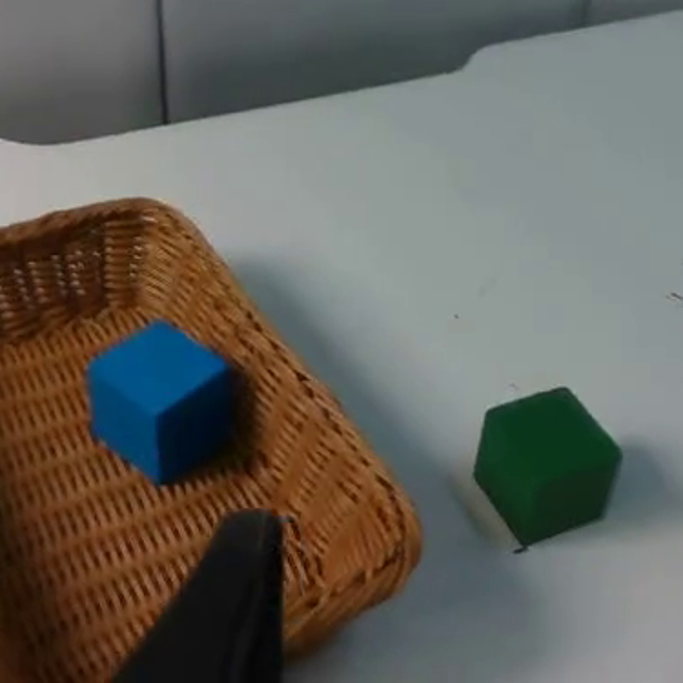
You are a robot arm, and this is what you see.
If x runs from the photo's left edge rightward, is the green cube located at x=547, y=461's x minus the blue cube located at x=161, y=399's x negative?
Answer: no
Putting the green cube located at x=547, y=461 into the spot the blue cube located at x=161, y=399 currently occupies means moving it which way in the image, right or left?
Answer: left
